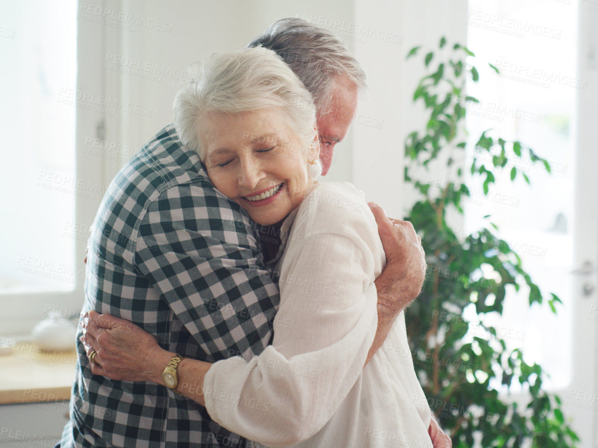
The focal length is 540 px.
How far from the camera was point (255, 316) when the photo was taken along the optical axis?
86cm

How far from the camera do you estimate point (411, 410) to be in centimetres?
97

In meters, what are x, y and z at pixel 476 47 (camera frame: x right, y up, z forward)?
(0.85, 0.85, 2.62)

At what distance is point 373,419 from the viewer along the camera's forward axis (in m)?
0.92

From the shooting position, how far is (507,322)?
108 inches

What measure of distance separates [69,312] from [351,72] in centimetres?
171

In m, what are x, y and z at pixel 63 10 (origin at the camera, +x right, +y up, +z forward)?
(-1.01, 0.91, 2.29)

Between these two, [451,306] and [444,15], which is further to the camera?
[444,15]

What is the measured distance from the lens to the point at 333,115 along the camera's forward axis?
1.26 meters

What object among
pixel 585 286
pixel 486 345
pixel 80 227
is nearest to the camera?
pixel 486 345

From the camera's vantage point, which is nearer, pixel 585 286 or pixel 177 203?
pixel 177 203

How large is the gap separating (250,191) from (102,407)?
467 millimetres

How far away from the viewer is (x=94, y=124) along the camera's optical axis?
2.34 meters

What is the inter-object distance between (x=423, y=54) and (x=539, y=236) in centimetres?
110

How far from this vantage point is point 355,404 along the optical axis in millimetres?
929

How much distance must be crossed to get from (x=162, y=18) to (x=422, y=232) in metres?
1.40

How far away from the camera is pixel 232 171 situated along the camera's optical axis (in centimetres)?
94

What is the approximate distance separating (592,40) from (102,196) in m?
2.50

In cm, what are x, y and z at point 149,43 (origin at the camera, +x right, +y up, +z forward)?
(-63, 77, 228)

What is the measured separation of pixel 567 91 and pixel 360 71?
188 centimetres

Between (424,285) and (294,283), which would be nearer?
(294,283)

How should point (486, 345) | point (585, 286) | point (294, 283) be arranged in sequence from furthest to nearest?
1. point (585, 286)
2. point (486, 345)
3. point (294, 283)

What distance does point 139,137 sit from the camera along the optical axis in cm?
232
